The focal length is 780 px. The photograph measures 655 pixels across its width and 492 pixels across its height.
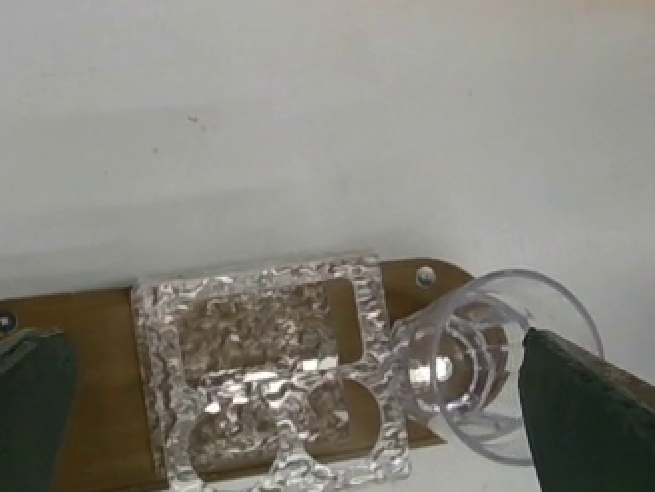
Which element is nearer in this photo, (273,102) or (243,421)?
(243,421)

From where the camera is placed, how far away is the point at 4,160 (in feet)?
1.303

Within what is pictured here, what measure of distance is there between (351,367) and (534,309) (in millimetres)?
99

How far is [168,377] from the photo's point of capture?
303mm

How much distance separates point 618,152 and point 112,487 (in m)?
0.366

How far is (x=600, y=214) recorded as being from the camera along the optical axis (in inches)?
19.60

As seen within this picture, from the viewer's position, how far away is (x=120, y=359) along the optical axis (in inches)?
14.79

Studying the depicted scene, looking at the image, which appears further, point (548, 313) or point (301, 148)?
point (301, 148)

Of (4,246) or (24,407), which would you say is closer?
(24,407)

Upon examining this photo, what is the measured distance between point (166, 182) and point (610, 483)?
344mm

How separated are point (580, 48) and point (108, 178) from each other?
311 mm

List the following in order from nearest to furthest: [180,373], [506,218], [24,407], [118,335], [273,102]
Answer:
[24,407] < [180,373] < [118,335] < [273,102] < [506,218]

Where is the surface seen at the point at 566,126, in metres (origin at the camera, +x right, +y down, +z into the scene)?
(0.150, -0.075, 0.500)

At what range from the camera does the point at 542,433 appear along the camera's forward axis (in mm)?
136

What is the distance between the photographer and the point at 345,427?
1.054 feet

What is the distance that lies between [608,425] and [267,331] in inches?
8.58

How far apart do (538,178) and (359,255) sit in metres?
0.200

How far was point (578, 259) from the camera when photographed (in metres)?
0.488

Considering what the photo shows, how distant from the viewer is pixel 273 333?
316mm

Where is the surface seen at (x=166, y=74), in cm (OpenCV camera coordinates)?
(-8.9, -9.5, 42.9)

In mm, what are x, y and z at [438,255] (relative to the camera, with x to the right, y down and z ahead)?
(65, 6, 461)

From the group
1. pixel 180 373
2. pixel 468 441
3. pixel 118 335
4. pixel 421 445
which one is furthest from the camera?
pixel 421 445

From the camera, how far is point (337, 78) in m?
0.458
